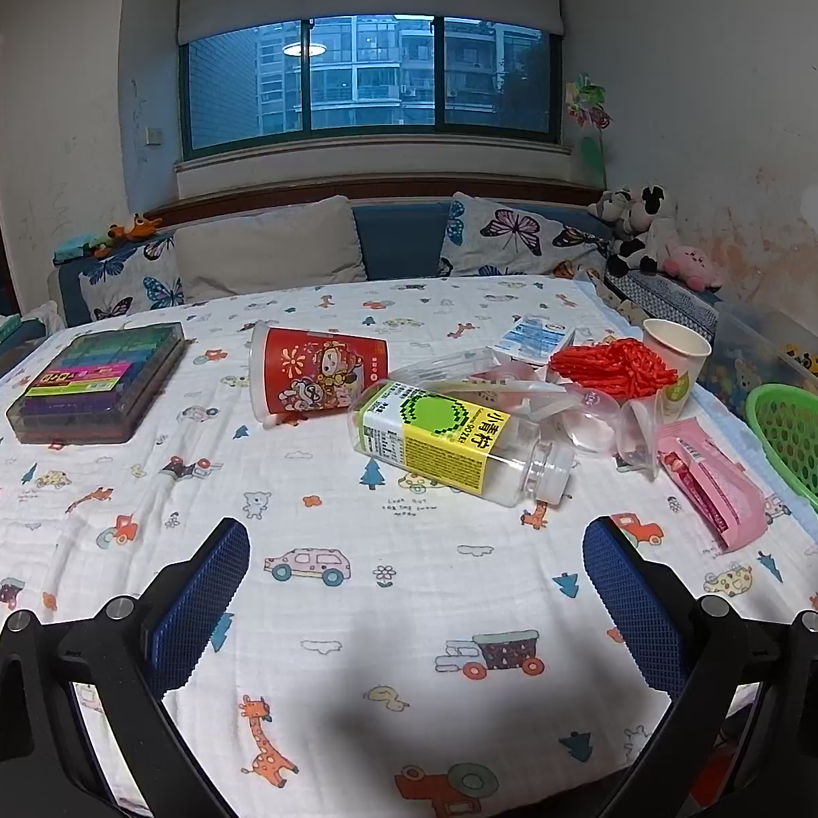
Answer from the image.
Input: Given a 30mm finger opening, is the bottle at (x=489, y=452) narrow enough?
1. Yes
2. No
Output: 2
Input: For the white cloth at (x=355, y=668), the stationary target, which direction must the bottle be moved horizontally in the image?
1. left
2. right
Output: 1
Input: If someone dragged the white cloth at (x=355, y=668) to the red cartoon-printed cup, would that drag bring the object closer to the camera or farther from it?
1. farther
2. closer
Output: 1
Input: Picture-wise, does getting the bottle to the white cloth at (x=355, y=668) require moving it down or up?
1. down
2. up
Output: 1
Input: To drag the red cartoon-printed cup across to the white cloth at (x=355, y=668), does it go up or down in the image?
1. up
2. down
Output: 2
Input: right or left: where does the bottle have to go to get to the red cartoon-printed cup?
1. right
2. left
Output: 2
